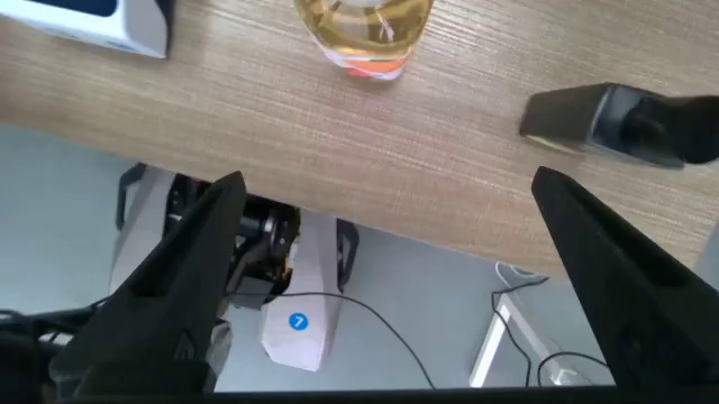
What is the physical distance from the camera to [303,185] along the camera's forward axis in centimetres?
28.7

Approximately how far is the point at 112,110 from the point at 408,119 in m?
0.229

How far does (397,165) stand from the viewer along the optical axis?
0.281 m

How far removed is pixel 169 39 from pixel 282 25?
0.087 m

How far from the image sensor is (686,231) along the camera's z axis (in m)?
0.282

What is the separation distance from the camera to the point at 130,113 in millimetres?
283

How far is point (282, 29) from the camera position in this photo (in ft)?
0.878

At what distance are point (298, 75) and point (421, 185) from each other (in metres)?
0.124

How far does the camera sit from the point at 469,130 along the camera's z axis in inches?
10.80

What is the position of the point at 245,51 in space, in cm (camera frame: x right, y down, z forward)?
(-8.4, -11.1, 27.1)

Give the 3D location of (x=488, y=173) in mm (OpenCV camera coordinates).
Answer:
(98, -20, 279)

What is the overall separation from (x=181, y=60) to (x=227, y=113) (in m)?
0.052

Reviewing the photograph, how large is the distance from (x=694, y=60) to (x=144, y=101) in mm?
405

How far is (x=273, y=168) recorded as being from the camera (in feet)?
0.938

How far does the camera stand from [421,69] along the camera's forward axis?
10.56 inches

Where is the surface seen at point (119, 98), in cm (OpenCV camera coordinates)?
(-18.5, -7.9, 28.2)

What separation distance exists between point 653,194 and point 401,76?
0.212 m

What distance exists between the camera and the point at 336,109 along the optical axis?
276mm
